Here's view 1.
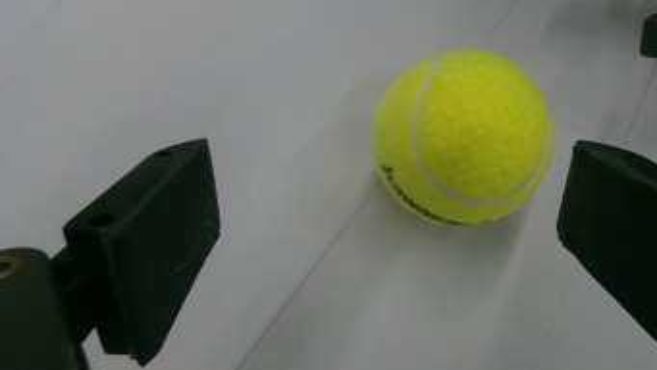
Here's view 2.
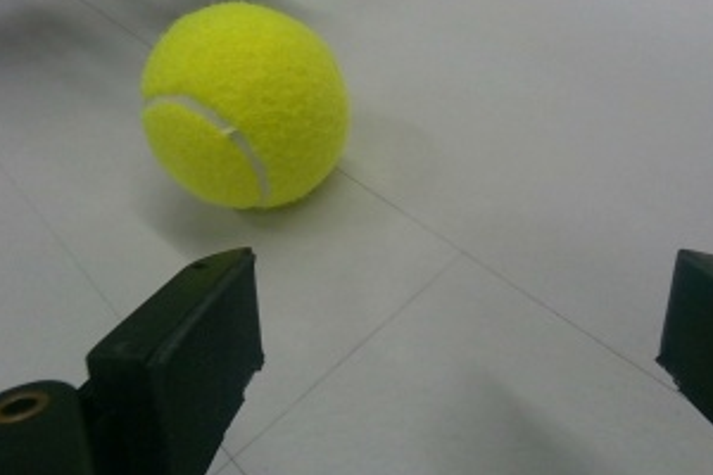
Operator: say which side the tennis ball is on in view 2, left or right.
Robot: left
